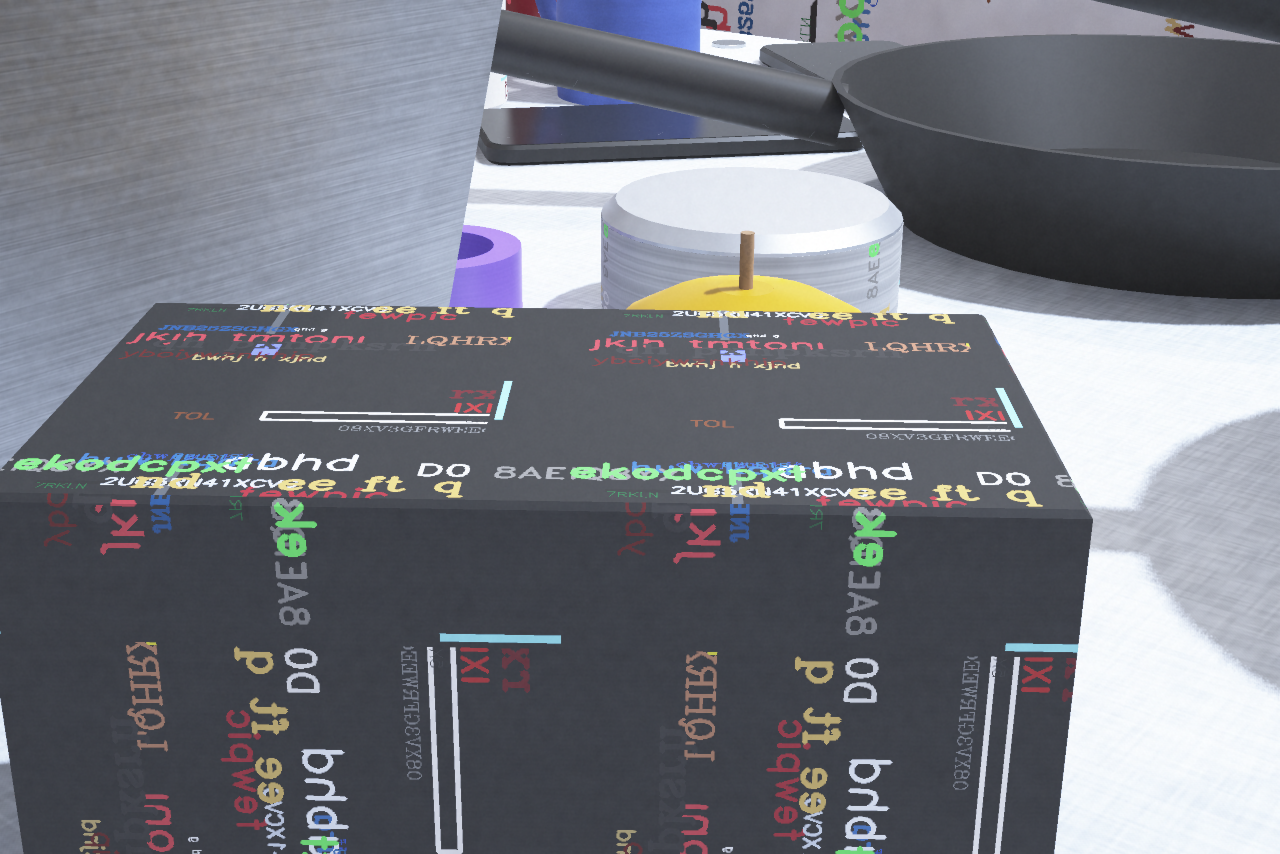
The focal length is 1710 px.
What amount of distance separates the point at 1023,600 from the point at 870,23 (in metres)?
0.93

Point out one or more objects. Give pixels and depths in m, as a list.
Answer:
- can (785, 217): 0.464 m
- coin (729, 44): 0.932 m

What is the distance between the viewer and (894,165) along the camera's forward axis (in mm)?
560

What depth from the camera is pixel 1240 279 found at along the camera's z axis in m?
0.51

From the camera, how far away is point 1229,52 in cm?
68.6

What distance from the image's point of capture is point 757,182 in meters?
0.50

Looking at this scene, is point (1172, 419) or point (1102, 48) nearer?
point (1172, 419)

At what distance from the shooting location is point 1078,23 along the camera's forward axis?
39.23 inches

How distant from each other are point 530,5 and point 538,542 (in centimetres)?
71.9

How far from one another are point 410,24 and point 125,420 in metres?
0.14

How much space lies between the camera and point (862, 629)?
19.5 cm

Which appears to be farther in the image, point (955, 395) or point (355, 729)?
point (955, 395)

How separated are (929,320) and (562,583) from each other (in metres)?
0.08

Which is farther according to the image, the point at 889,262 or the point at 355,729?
the point at 889,262

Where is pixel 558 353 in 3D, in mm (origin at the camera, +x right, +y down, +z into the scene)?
(-11, -10, 237)

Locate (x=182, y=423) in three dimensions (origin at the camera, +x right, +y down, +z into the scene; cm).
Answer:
(-5.6, 0.0, 21.1)

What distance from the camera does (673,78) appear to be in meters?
0.59

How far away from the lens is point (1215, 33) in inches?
37.38
